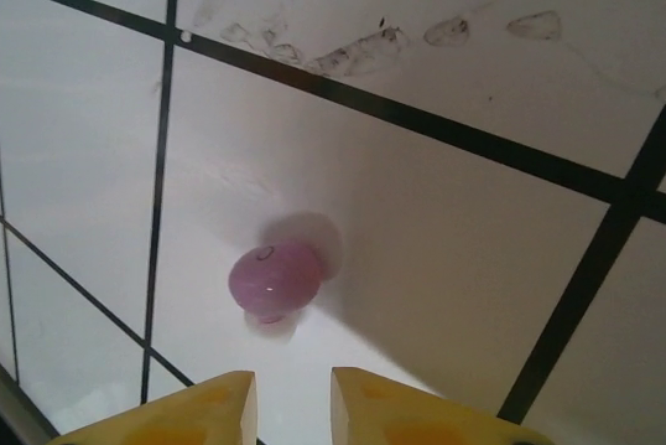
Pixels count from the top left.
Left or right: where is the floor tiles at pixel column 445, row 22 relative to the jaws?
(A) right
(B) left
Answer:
(A) right
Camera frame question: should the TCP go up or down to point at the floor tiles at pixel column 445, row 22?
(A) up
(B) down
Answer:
(A) up
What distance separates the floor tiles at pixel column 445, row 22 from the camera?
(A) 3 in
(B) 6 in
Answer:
(A) 3 in
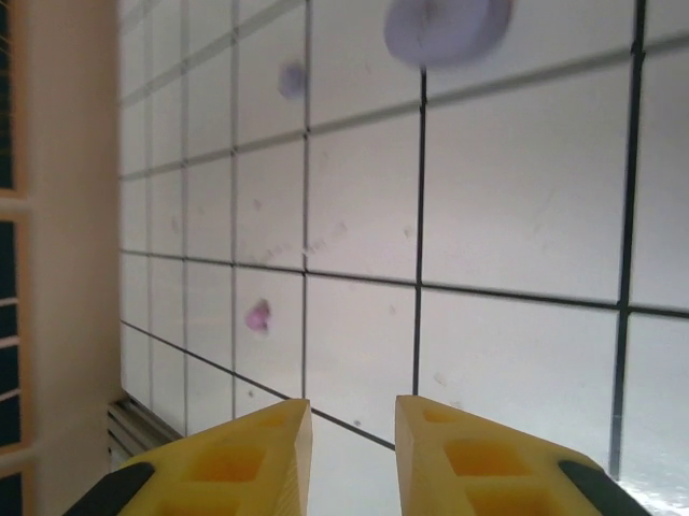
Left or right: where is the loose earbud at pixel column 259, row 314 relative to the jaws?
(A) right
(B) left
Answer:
(B) left
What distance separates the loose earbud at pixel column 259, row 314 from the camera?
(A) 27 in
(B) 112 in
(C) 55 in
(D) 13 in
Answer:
(D) 13 in
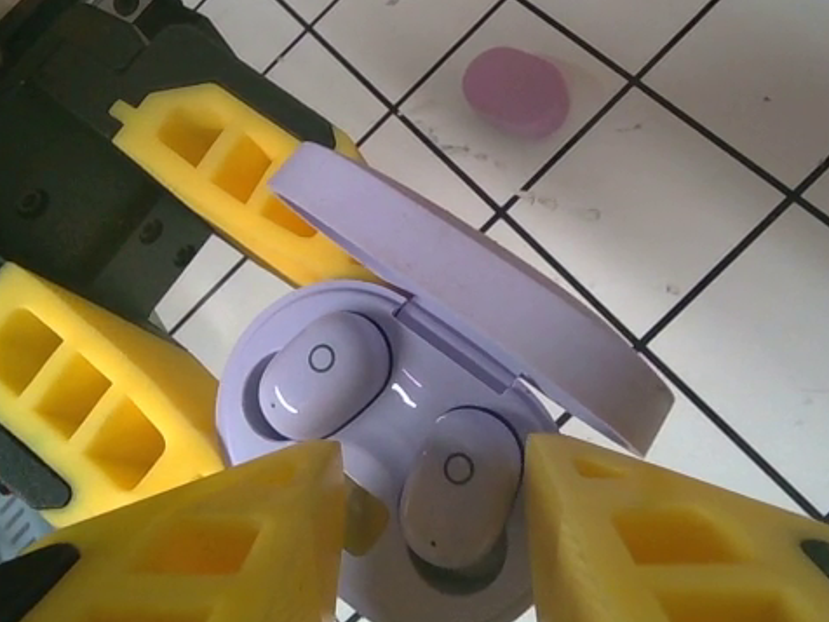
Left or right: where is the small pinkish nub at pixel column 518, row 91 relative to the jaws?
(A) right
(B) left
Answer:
(A) right
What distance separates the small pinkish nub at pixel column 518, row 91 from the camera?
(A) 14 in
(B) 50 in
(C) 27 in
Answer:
(A) 14 in
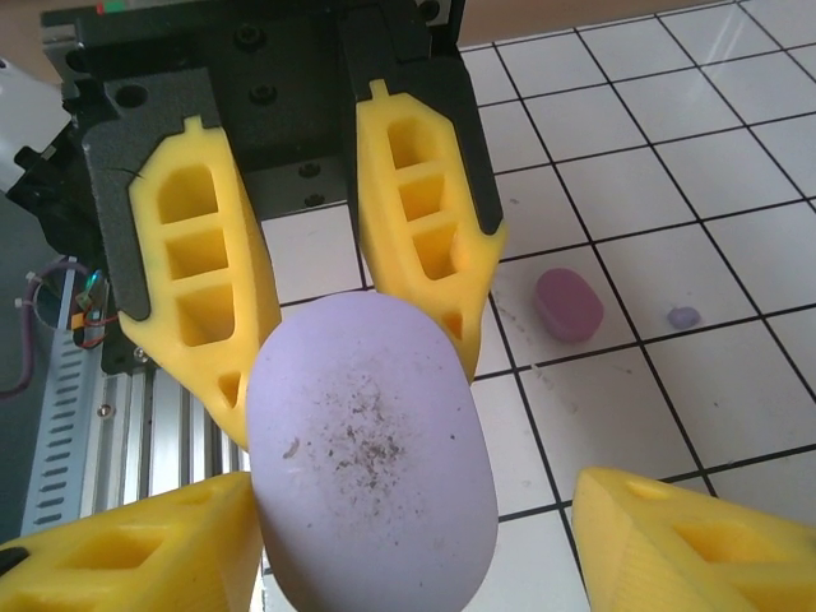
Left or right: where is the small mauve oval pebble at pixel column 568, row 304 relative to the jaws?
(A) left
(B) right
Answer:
(B) right
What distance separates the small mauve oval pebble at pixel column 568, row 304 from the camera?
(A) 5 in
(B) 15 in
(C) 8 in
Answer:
(B) 15 in
